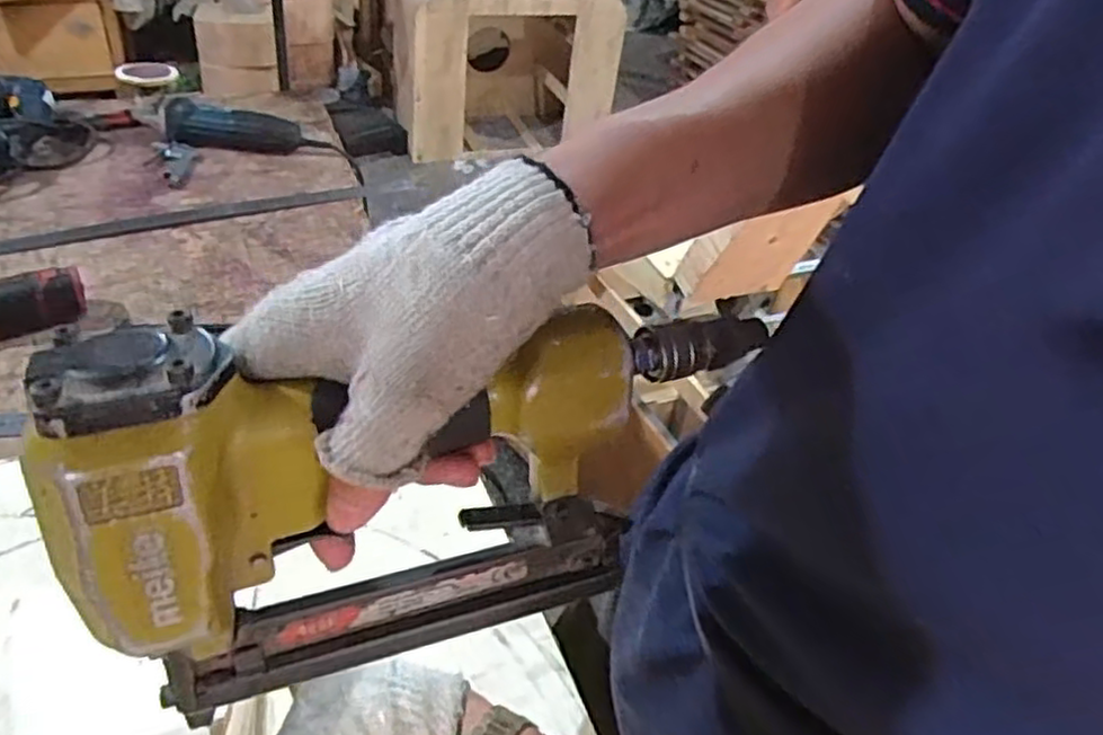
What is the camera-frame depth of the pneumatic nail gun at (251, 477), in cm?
30.4
